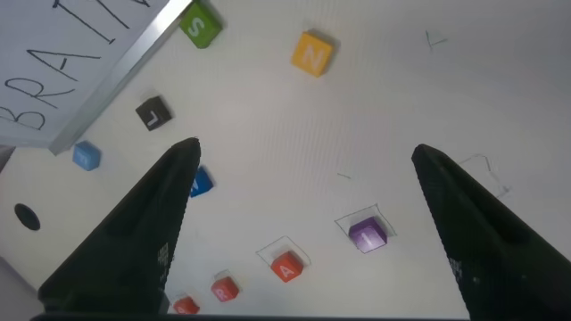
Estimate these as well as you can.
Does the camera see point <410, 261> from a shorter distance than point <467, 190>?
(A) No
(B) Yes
A
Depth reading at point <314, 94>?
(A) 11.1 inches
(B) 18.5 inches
A
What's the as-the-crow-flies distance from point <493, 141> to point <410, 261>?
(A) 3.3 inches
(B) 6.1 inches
B
